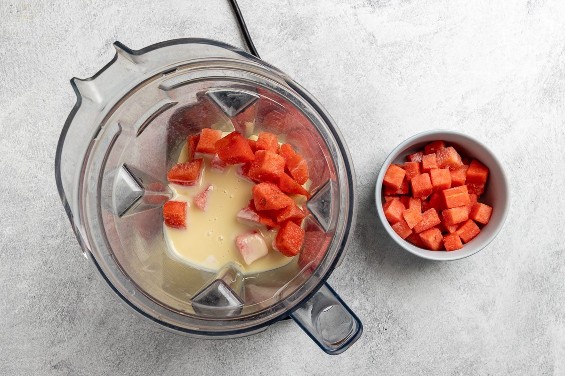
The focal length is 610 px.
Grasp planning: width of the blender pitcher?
211mm
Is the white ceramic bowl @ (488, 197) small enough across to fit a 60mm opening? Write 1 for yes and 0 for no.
0
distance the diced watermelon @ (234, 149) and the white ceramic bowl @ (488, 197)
232mm
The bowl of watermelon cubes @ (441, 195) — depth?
521mm
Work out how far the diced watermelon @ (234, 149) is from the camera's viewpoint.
471mm
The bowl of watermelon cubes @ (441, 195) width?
115mm
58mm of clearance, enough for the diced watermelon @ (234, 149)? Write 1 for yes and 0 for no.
1
